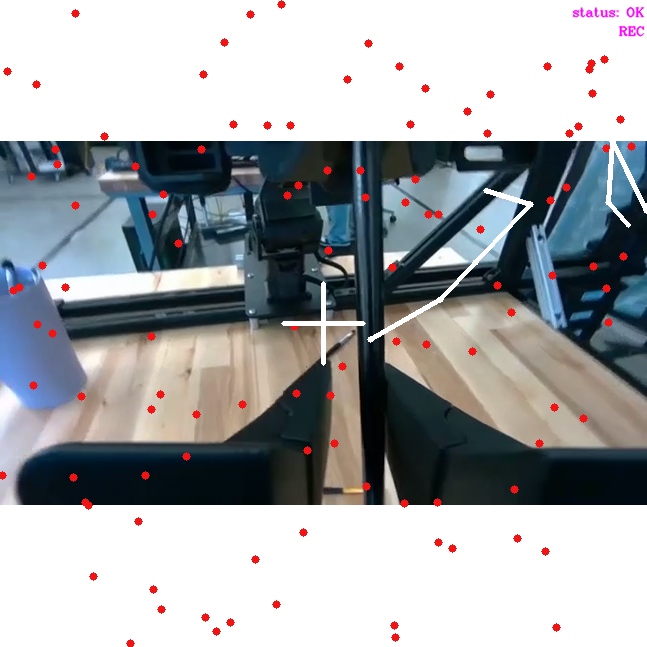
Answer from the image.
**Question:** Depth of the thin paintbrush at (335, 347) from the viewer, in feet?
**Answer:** Roughly 1.4 ft.

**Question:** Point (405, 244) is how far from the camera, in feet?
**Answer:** Roughly 9.2 ft.

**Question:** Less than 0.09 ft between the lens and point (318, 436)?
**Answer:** No.

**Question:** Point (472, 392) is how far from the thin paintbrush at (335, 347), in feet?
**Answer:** Roughly 0.6 ft.

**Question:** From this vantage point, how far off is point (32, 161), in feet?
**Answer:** Roughly 14.6 ft.

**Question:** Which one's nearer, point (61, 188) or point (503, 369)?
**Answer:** Point (503, 369).

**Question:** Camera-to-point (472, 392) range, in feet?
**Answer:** Roughly 1.2 ft.

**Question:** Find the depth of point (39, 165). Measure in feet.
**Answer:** Roughly 14.5 ft.

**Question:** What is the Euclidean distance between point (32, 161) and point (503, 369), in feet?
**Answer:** Roughly 20.6 ft.

